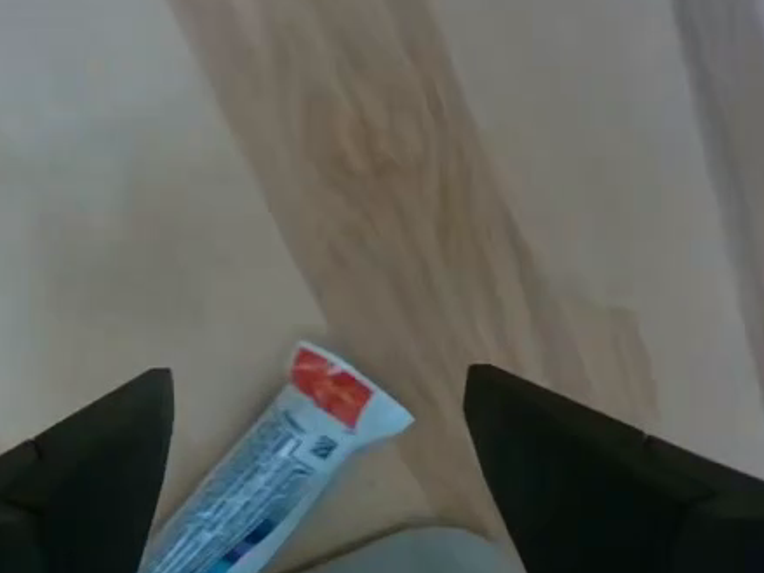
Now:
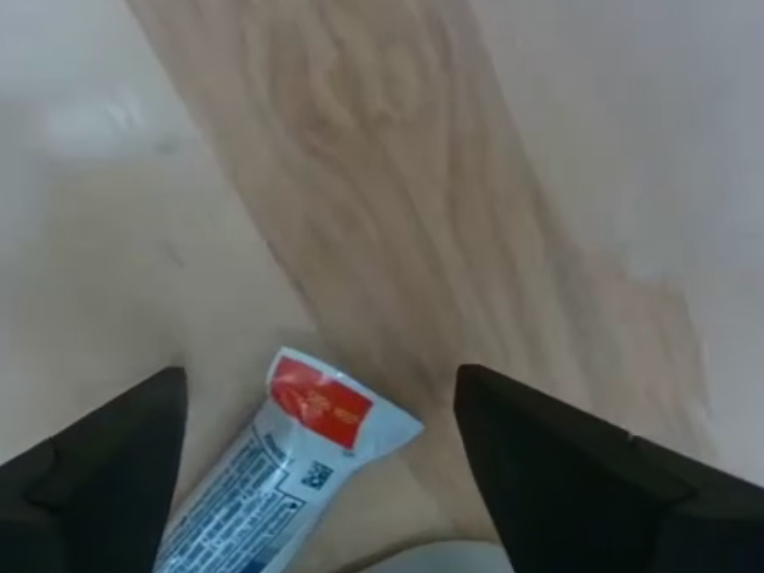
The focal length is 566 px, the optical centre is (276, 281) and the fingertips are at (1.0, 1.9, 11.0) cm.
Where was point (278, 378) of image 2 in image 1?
[296, 365]
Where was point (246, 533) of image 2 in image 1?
[262, 493]
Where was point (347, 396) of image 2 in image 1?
[352, 384]
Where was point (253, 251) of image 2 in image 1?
[280, 262]
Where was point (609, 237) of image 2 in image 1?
[573, 270]
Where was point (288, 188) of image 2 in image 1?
[311, 213]
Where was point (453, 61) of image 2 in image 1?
[444, 119]
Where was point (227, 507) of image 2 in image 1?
[249, 469]
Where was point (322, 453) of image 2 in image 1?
[330, 429]
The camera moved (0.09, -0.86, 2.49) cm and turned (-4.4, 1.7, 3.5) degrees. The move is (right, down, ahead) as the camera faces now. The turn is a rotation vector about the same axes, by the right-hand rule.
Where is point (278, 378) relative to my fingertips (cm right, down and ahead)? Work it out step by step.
Same point in image 1: (296, 365)
Lens distortion: small
Without the rotation = (296, 365) rotated by (4.4, -1.7, -3.5) degrees = (283, 320)
Parallax in y = 320 - 378 = -58 px
Pixels from centre = 320 - 281 = 39 px
Depth = (focal length * move down - pixels from centre * move ahead) / parallax = (566 * (-0.86) - 39 * 2.49) / (-58) = (-486.76 - 97.11) / (-58) = -583.87 / (-58) = 10.1 cm
Right of the camera = (x - centre x) * depth / focal length = (278 - 276) * 10.1 / 566 = 0.0 cm
Down from the camera = (y - centre y) * depth / focal length = (378 - 281) * 10.1 / 566 = 1.7 cm
Offset = (right, down, depth) - fingertips = (0.0, 1.7, 10.1) - (1.0, 1.9, 11.0) = (-1.0, -0.2, -0.9) cm
Between the fingers? yes
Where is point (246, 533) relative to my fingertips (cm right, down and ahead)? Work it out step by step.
Same point in image 1: (262, 493)
Lens distortion: small
Without the rotation = (262, 493) rotated by (4.4, -1.7, -3.5) degrees = (257, 446)
Parallax in y = 446 - 533 = -87 px
Pixels from centre = 446 - 281 = 165 px
Depth = (focal length * move down - pixels from centre * move ahead) / parallax = (566 * (-0.86) - 165 * 2.49) / (-87) = (-486.76 - 410.85) / (-87) = -897.61 / (-87) = 10.3 cm
Right of the camera = (x - centre x) * depth / focal length = (246 - 276) * 10.3 / 566 = -0.5 cm
Down from the camera = (y - centre y) * depth / focal length = (533 - 281) * 10.3 / 566 = 4.6 cm
Offset = (right, down, depth) - fingertips = (-0.5, 4.6, 10.3) - (1.0, 1.9, 11.0) = (-1.5, 2.7, -0.7) cm
Between the fingers? no
